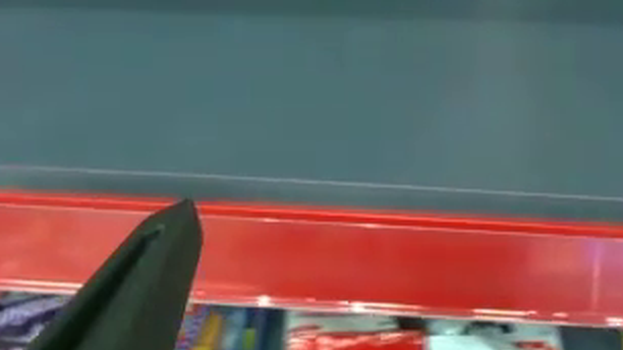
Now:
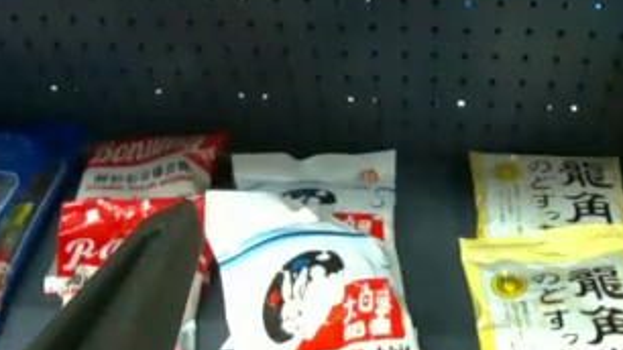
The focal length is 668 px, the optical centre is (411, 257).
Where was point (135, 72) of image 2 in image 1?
hidden
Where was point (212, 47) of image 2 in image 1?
hidden
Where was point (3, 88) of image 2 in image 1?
hidden
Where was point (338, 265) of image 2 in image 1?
out of view
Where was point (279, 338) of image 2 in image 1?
out of view
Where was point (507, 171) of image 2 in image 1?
out of view
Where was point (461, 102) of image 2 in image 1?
hidden
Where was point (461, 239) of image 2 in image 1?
out of view
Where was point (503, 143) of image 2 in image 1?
out of view
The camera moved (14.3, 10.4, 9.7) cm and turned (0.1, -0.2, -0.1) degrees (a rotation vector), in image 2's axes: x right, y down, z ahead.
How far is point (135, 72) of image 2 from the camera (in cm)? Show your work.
In image 1: hidden, so can't triangulate
Depth by eye ≈ 49.4 cm
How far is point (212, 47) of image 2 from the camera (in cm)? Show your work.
In image 1: hidden, so can't triangulate
Depth by eye ≈ 47.4 cm
